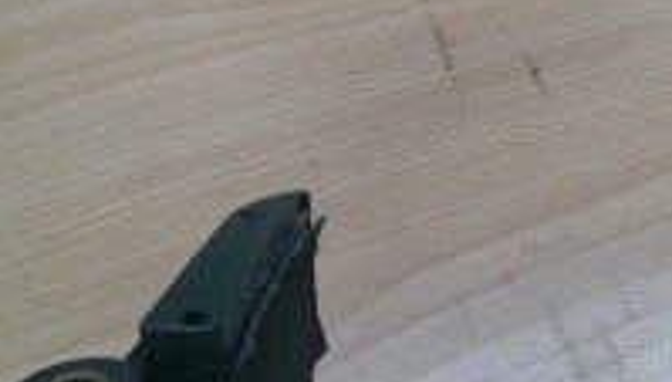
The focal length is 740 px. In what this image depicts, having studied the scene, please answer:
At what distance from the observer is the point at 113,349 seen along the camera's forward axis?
7.10 inches

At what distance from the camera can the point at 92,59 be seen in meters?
0.228

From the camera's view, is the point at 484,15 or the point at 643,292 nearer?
the point at 643,292

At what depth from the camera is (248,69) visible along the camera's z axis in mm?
214

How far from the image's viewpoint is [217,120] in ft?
0.680

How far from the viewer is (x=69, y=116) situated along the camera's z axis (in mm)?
219

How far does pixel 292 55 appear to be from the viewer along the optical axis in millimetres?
213

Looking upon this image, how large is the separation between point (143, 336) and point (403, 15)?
15.7 cm

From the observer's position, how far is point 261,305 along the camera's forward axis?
0.082 meters

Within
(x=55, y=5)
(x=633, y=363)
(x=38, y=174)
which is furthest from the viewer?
(x=55, y=5)

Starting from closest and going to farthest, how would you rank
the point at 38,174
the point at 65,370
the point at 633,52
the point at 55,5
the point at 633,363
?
the point at 65,370 → the point at 633,363 → the point at 633,52 → the point at 38,174 → the point at 55,5

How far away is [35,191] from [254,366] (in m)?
0.148

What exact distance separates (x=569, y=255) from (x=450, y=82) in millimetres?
59

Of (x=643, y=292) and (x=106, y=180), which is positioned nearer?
(x=643, y=292)

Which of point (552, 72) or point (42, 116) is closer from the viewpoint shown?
point (552, 72)

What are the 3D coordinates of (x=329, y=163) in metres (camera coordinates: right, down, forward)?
(-0.001, -0.007, 0.193)

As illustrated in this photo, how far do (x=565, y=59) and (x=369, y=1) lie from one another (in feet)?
0.199

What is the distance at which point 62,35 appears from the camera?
0.772 feet

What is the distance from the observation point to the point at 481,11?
207mm

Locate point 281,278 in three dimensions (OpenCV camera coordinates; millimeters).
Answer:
(-6, 10, 88)

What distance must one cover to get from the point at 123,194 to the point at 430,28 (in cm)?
9.5

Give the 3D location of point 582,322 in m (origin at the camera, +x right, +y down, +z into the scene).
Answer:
(0.055, 0.029, 0.158)

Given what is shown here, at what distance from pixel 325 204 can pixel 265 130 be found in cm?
3.0
